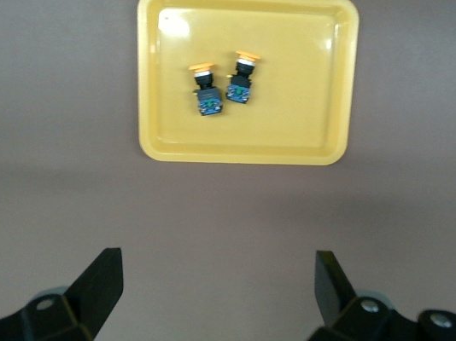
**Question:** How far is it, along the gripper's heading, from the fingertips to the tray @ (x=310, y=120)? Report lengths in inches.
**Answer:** Around 15.8 inches.

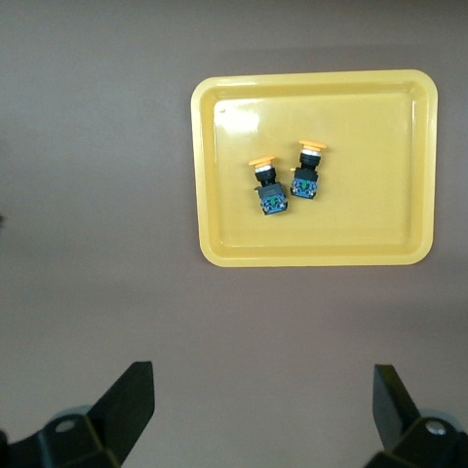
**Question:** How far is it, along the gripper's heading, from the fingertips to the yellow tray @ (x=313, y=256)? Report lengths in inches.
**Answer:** Around 15.3 inches.

